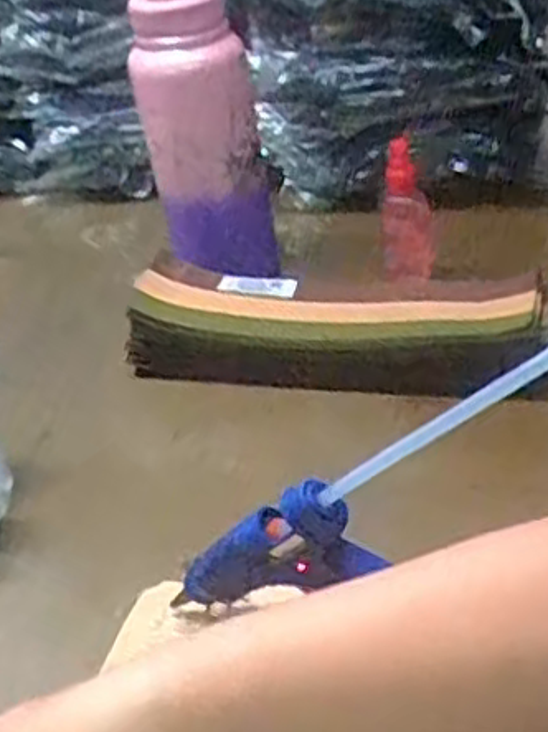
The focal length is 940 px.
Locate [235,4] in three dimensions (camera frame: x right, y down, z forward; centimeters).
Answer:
(-3.3, -32.2, 87.3)

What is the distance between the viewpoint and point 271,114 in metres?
0.91

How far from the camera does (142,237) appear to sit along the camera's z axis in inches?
42.30

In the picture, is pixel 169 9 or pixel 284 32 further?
pixel 284 32

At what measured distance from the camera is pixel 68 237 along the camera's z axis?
1114 mm

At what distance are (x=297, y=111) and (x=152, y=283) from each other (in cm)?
26.2

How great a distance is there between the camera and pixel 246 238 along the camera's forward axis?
0.80 metres

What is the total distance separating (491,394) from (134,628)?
254mm

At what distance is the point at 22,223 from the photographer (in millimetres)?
1127

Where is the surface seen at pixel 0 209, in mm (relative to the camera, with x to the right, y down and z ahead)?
(-311, -178, 1124)

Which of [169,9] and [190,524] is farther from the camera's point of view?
[169,9]

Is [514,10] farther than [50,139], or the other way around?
[50,139]

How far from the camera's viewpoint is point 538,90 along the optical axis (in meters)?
0.83

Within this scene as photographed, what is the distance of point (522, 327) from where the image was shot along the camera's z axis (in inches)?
24.34

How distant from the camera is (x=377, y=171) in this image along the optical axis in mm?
909

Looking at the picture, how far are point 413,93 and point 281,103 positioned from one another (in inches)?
5.06

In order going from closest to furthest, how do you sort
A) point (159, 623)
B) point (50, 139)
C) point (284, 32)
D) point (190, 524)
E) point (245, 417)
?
point (159, 623) < point (190, 524) < point (245, 417) < point (284, 32) < point (50, 139)

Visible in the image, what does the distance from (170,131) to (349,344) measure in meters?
0.23

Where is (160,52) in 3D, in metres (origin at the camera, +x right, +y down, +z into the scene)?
(-0.084, -0.235, 0.737)

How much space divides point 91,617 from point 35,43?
2.154 ft

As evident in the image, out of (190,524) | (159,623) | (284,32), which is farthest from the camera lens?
(284,32)

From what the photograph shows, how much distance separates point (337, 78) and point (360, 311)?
28.6 centimetres

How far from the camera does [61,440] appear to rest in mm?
995
